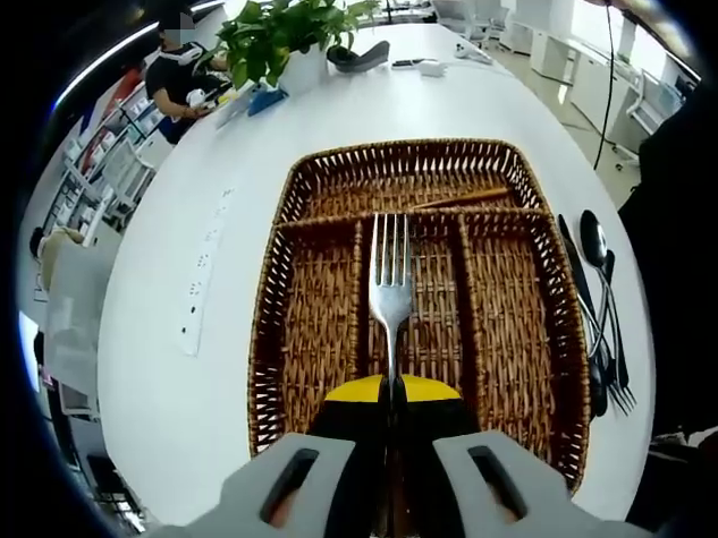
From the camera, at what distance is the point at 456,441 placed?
0.05 meters

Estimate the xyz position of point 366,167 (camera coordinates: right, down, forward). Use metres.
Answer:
(0.007, -0.118, 0.259)

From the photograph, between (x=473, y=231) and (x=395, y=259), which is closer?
(x=395, y=259)

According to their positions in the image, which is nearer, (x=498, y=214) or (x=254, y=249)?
(x=498, y=214)

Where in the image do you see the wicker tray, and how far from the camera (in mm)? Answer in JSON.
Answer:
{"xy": [264, 336], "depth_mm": 185}

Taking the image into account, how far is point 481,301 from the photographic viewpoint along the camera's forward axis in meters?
0.18

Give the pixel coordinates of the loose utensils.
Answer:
(596, 319)

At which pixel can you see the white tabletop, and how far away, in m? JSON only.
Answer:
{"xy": [189, 224], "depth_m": 0.348}

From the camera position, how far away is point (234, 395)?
0.672ft

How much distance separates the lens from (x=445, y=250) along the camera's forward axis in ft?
0.69

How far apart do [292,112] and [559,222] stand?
1.735 feet

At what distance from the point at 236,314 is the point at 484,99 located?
53.5 centimetres

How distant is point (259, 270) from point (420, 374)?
203mm

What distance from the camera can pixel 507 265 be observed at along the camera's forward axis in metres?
0.19

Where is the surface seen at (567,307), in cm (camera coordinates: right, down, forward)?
(15.8, 2.9, 12.9)

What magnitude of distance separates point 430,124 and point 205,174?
0.46 metres

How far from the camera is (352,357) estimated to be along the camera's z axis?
152mm

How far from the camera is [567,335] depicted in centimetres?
12.7

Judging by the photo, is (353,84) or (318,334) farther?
(353,84)

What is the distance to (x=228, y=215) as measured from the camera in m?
0.32

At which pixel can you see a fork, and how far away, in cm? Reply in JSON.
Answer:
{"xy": [390, 285], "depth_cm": 13.5}
